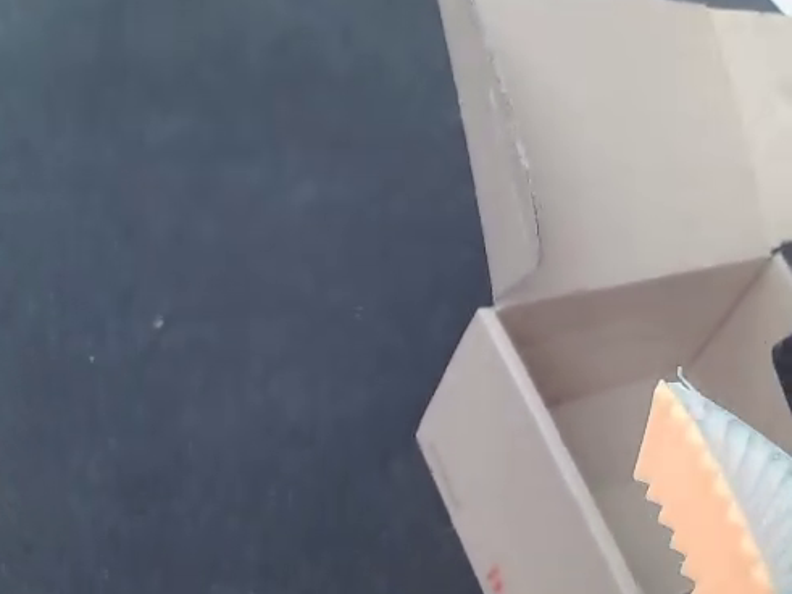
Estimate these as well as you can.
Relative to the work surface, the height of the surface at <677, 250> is 0.10 m.
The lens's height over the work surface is 0.32 m.
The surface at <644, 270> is 0.09 m above the work surface.
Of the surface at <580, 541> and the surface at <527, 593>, the surface at <580, 541> is higher.
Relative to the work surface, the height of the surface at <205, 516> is 0.00 m.
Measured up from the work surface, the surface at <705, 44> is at 0.15 m.
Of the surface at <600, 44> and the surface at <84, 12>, the surface at <600, 44> is higher.
